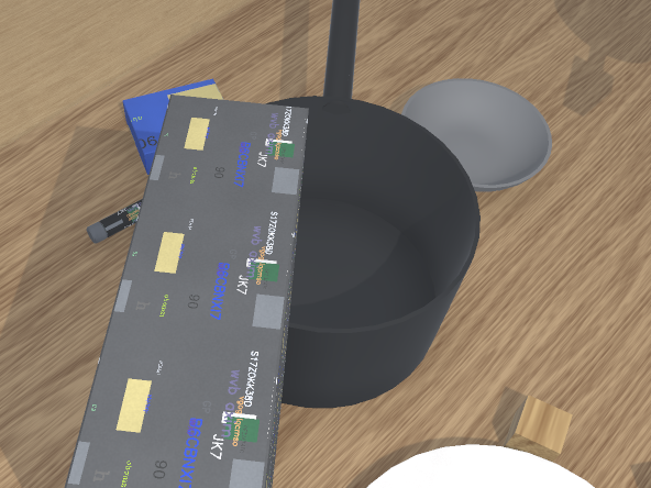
Prompt: ok so the block located at x=538, y=429 and the bowl located at x=484, y=130, which one is further away from the camera in this shot
Response: the bowl

Prompt: From the camera, how far is point x=466, y=450?
Response: 50.2 centimetres

Prompt: Can you estimate how far the block located at x=538, y=429 is from the bowl located at x=484, y=130?
Response: 30.5 centimetres

Prompt: Compute the depth of point x=160, y=56 in camera coordinates.
Response: 73.7 centimetres

Prompt: Is point x=312, y=76 or is point x=254, y=185 the farther one from the camera?
Response: point x=312, y=76

Prompt: How far back is point x=103, y=294 relative to point x=274, y=186, as seen by the camera?
Response: 30.3 centimetres

Prompt: Compute the depth of point x=474, y=466 in camera coordinates.
Response: 50.0 centimetres

